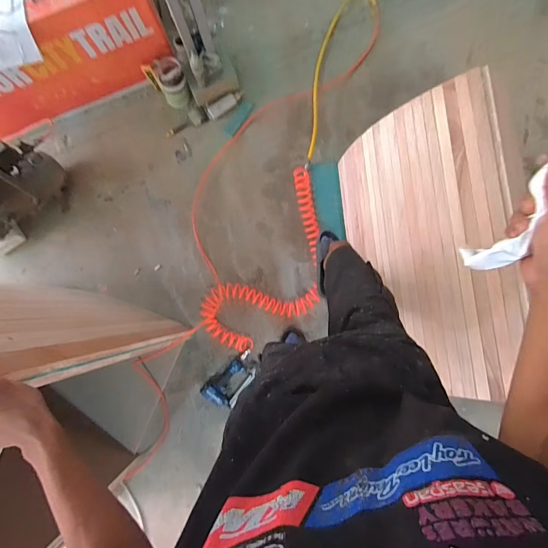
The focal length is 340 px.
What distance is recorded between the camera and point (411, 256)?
102.1 centimetres

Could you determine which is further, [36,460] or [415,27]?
[415,27]

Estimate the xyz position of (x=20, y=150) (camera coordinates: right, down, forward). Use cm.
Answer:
(-91.5, -44.5, 124.7)

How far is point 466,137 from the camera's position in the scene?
900 millimetres

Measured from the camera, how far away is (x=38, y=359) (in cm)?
54.3

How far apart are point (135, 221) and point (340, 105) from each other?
101.1 cm

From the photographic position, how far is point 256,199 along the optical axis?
149.4cm

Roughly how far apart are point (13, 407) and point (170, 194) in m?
1.213

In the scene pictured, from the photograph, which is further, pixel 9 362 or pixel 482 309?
pixel 482 309

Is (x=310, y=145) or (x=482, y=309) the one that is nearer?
(x=482, y=309)

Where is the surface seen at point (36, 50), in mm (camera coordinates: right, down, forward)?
(-799, -751, 1158)

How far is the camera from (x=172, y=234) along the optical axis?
58.65 inches

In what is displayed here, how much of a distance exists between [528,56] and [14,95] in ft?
6.988

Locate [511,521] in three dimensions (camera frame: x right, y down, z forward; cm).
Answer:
(15.4, 16.0, 22.3)

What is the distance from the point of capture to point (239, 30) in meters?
1.547

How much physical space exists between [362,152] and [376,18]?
79.4 centimetres

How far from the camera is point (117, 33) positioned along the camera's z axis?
1272 millimetres

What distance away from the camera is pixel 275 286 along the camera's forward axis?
1461 millimetres

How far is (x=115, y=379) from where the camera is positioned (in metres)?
1.360

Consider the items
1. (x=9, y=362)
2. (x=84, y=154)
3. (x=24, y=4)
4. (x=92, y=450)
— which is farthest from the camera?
(x=84, y=154)

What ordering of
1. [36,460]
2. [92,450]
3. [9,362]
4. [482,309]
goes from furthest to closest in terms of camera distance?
[92,450], [482,309], [9,362], [36,460]

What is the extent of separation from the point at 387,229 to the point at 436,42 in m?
1.041

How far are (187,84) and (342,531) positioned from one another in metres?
1.588
